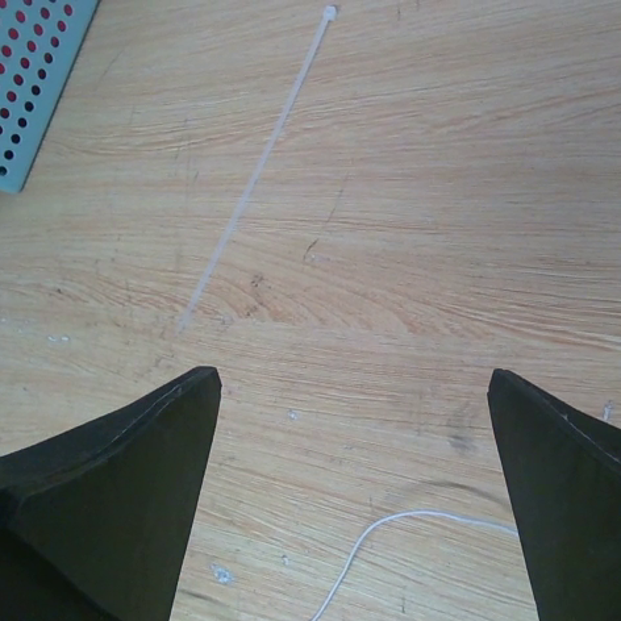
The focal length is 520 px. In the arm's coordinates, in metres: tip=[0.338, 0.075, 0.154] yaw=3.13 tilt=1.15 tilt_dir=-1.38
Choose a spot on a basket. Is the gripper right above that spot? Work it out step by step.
Basket: pixel (19, 49)
Going straight down, the gripper lands at: (476, 404)
Gap right in the picture ≈ -0.338 m
Gap up in the picture ≈ 0.284 m
Picture right, in the arm's axes = (cos(yaw), sin(yaw)) = (cos(3.13), sin(3.13)) = (-1.000, 0.012)
Picture up, in the arm's axes = (-sin(yaw), cos(yaw)) = (-0.012, -1.000)
Move = gap right × picture right + gap up × picture up = -0.338 × (-1.000, 0.012) + 0.284 × (-0.012, -1.000) = (0.335, -0.288) m
Target = tip + move = (0.338, 0.075) + (0.335, -0.288) = (0.673, -0.213) m
Length of the move = √(0.335² + (-0.288)²) = 0.442 m
Lined up (within 0.02 m)? 0.442 ≥ 0.02, so no
